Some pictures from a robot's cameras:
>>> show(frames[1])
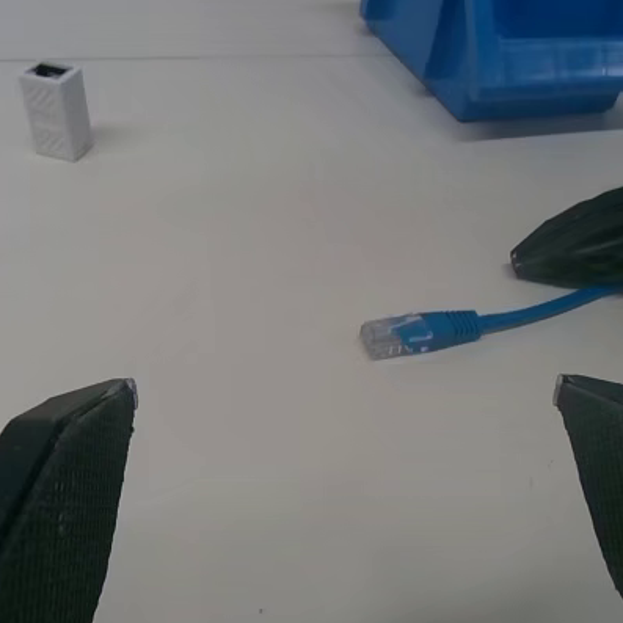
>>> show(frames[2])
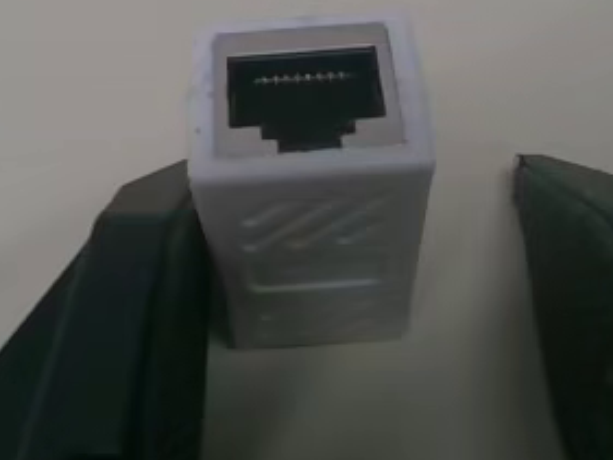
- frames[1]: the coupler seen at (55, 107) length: 0.037 meters
